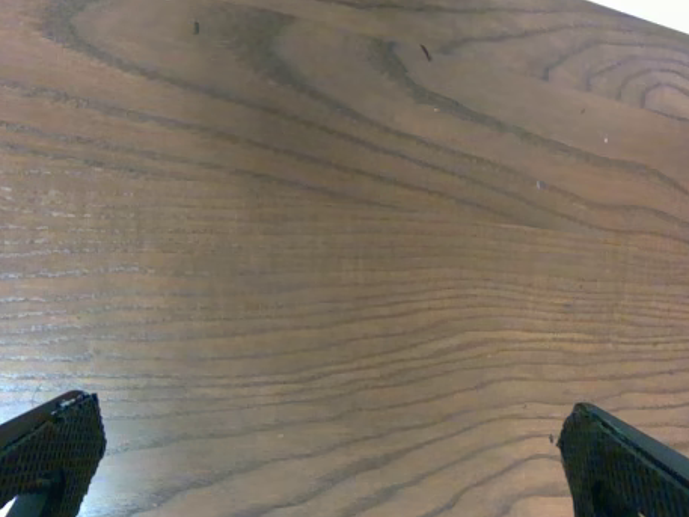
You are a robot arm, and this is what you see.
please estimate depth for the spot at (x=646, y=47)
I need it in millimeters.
About 365 mm.
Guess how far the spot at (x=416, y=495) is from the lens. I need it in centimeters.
Close to 29.2 cm.
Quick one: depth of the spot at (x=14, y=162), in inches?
Maybe 8.7 in.
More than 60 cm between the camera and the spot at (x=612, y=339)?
No
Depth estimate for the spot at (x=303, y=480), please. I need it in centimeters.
About 26.8 cm from the camera.
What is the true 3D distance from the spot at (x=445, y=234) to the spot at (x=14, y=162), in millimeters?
About 232 mm, straight-line.
